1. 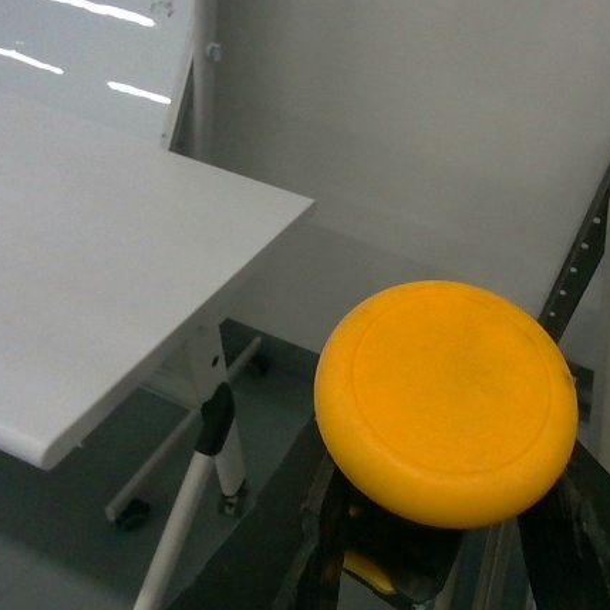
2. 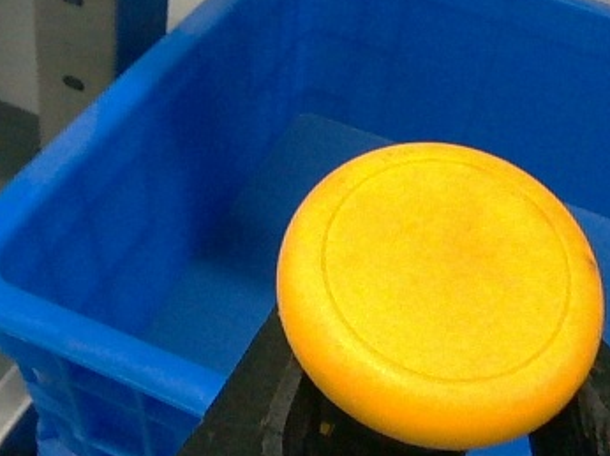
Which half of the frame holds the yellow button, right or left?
right
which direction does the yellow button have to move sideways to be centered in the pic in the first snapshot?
left
